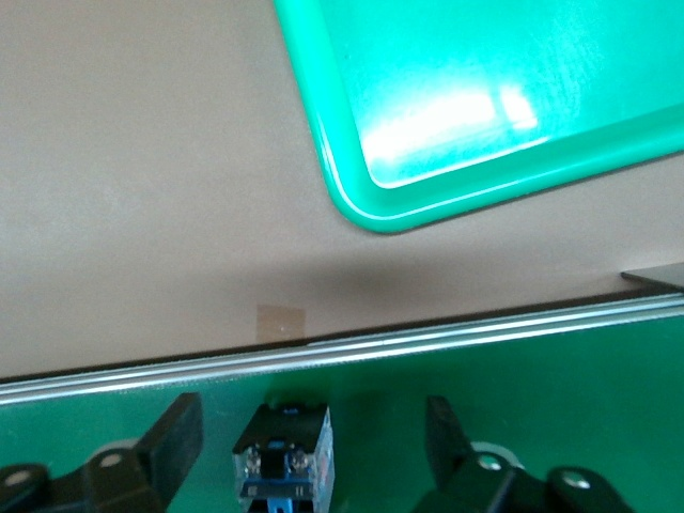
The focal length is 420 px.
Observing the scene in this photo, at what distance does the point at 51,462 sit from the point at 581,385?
0.237 metres

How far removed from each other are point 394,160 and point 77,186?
19.4 cm

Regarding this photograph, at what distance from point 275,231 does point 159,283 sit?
0.081 m

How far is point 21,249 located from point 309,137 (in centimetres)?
20.1

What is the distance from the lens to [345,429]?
0.561 ft

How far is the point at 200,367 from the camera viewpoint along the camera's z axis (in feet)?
0.625

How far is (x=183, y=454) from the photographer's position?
133mm

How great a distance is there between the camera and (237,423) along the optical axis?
178mm

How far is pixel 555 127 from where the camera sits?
21.0cm

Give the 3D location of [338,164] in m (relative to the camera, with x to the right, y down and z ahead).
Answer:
(-0.003, -0.047, 0.205)

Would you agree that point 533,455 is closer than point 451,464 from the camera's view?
No

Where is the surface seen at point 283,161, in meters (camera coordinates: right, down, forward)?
(-0.034, -0.054, 0.233)

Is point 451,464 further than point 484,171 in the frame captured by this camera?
No

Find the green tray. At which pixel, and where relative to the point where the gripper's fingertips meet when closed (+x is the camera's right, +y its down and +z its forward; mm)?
(363, 192), offset (21, -93, 49)

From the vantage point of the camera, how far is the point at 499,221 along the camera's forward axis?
0.724 ft

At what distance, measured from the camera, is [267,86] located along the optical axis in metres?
0.229

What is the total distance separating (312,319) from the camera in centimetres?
24.2

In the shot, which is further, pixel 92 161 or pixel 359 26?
pixel 92 161
